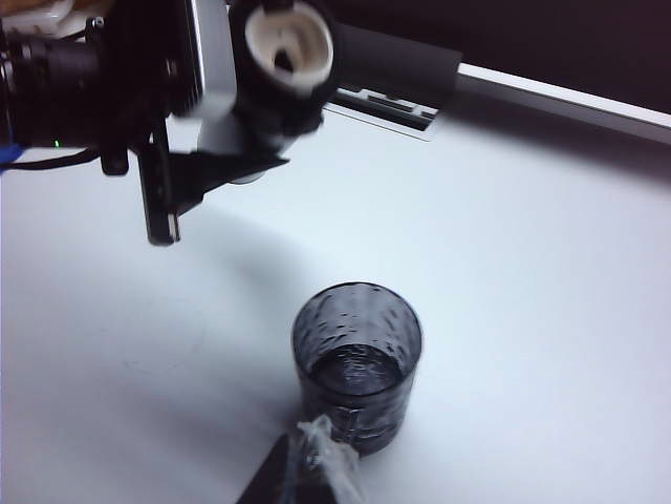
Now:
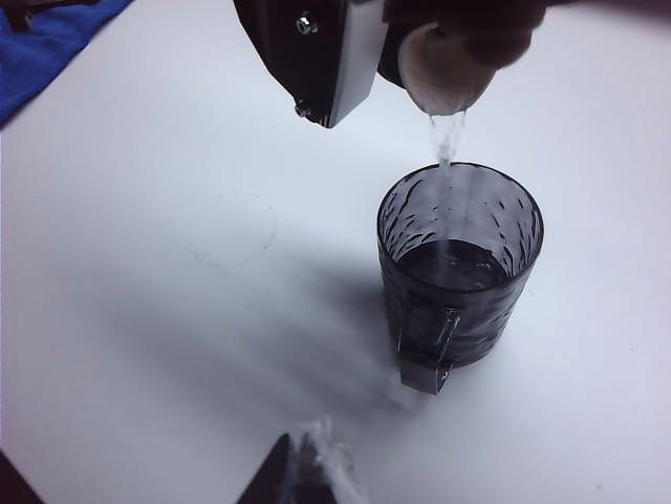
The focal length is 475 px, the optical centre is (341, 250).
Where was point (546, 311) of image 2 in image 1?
[441, 397]
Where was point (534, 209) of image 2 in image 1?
[416, 320]
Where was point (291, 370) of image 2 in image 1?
[219, 470]
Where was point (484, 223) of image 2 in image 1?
[383, 326]
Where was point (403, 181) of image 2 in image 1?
[314, 298]
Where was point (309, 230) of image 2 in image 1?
[235, 332]
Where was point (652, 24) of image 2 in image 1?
[516, 146]
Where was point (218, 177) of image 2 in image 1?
[148, 285]
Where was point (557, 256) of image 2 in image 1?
[448, 348]
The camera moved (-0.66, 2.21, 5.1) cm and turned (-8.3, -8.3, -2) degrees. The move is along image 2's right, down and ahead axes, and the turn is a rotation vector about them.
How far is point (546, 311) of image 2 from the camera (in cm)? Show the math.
Match in image 1: (441, 397)
Lens distortion: small
Without the rotation = (441, 397) rotated by (8.3, 8.3, 2) degrees = (507, 333)
Shift in x = 507 - 546 = -39 px
Pixels from centre = 507 - 341 = 166 px
Depth = (focal length * move right - pixels from centre * move ahead) / shift = (475 * (-0.66) - 166 * 5.1) / (-39) = (-313.5 - 846.6) / (-39) = -1160.1 / (-39) = 29.7 cm
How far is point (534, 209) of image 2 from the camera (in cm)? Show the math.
Match in image 1: (416, 320)
Lens distortion: small
Without the rotation = (416, 320) rotated by (8.3, 8.3, 2) degrees = (486, 256)
Shift in x = 486 - 534 = -48 px
Pixels from centre = 486 - 341 = 145 px
Depth = (focal length * move right - pixels from centre * move ahead) / shift = (475 * (-0.66) - 145 * 5.1) / (-48) = (-313.5 - 739.5) / (-48) = -1053 / (-48) = 21.9 cm
